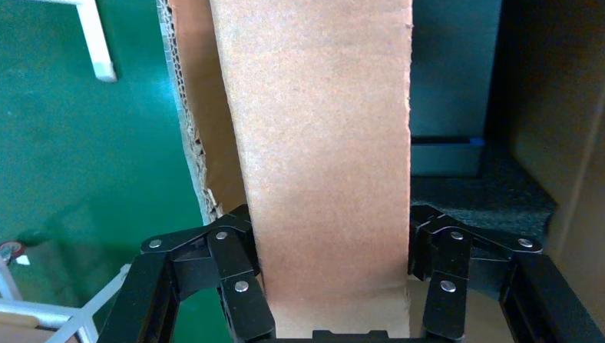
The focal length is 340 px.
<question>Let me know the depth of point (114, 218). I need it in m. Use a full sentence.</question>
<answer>Along the camera's viewing axis, point (114, 218) is 1.316 meters out.</answer>
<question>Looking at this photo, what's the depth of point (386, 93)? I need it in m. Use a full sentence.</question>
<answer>The z-distance from the camera to point (386, 93) is 0.103 meters.</answer>
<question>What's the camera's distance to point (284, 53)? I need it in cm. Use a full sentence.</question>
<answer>Relative to the camera, point (284, 53) sits at a depth of 10.0 centimeters.</answer>
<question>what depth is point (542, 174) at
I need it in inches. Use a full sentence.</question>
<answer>Relative to the camera, point (542, 174) sits at a depth of 14.1 inches.</answer>
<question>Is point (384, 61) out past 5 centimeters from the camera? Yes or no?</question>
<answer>Yes</answer>
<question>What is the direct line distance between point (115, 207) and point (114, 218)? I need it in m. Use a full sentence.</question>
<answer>Taking depth into account, point (115, 207) and point (114, 218) are 0.060 meters apart.</answer>
